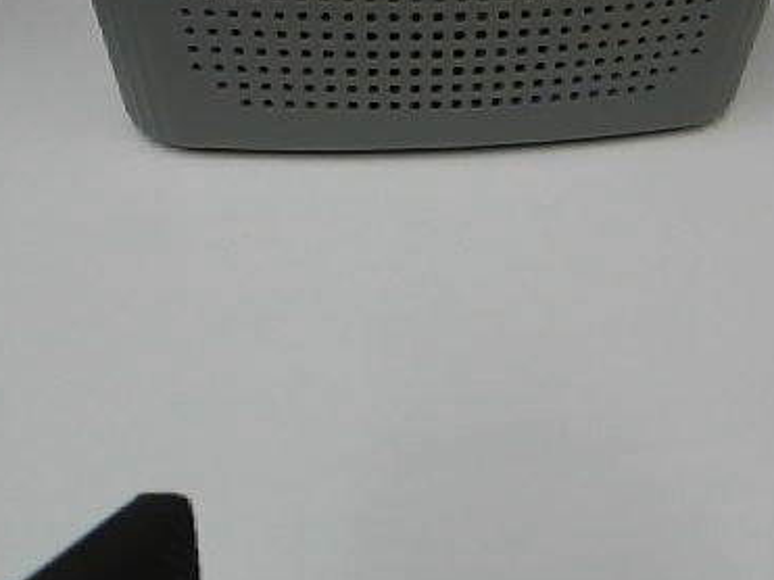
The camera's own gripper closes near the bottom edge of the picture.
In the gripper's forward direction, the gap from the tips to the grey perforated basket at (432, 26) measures 39 cm.
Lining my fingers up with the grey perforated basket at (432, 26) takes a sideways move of 3 cm to the left.
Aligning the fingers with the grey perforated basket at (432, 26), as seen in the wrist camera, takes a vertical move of 2 cm up.
